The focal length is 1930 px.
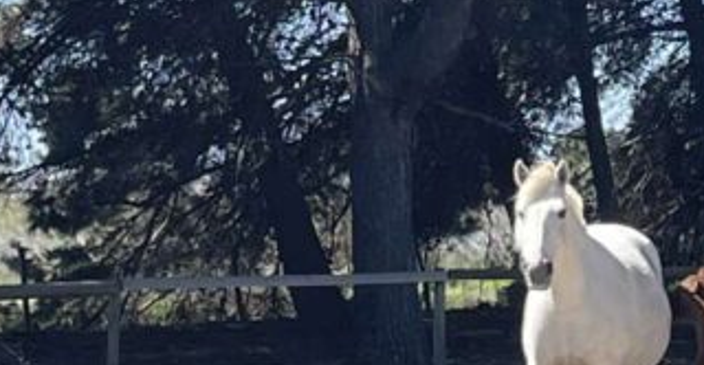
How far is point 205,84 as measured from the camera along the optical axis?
20602 mm

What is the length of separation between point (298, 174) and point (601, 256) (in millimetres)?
10663

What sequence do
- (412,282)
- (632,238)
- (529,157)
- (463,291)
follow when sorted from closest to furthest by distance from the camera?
(632,238) → (412,282) → (529,157) → (463,291)

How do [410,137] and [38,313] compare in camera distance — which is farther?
[38,313]

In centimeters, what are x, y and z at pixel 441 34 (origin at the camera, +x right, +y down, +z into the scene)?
(85, -142, 1848)

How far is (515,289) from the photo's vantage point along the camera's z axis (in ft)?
74.1

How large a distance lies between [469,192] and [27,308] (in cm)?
516

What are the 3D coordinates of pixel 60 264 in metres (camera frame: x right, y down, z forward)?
(-3.38, 0.96, 23.04)

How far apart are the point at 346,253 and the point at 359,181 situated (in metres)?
5.50

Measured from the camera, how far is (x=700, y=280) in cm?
1180

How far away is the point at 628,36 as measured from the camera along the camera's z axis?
2327 cm

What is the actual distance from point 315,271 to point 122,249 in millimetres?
2387

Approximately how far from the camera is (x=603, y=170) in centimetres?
2238

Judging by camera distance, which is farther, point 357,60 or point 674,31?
point 674,31

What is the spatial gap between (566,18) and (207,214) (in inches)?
184

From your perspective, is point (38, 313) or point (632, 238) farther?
point (38, 313)

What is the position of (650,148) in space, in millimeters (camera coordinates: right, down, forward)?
(3761, -429, 24256)

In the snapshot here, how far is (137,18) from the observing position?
19.4 m

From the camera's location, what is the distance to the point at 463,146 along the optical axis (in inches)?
860

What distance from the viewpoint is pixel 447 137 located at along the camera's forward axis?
21684 millimetres

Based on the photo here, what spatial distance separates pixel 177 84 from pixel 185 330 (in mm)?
3720

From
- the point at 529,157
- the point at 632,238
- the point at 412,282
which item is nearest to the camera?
the point at 632,238

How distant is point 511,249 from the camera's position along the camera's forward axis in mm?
24568
